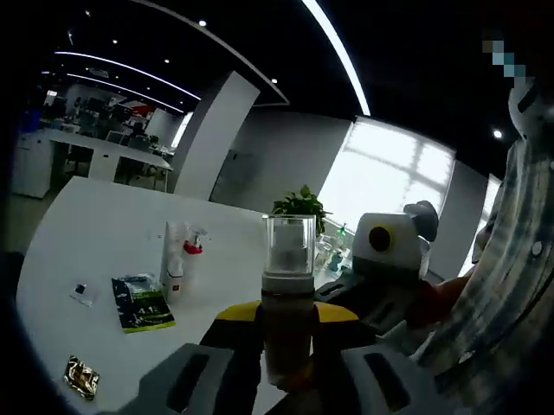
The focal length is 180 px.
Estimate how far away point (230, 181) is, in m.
3.58
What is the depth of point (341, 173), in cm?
261.6
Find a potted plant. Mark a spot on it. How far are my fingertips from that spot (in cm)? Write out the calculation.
Where the fingertips would meet: at (281, 288), depth ≈ 12.4 cm
Potted plant: at (305, 203), depth ≈ 118.7 cm
Forward = object depth - fingertip depth = 118.7 - 12.4 = 106.3 cm
Right of the fingertips ≈ 13.4 cm
Down from the fingertips ≈ -14.5 cm
Distance = sqrt(forward^2 + right^2 + down^2) = sqrt(106.3^2 + 13.4^2 + (-14.5)^2) = 108.1 cm
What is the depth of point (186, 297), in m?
0.35
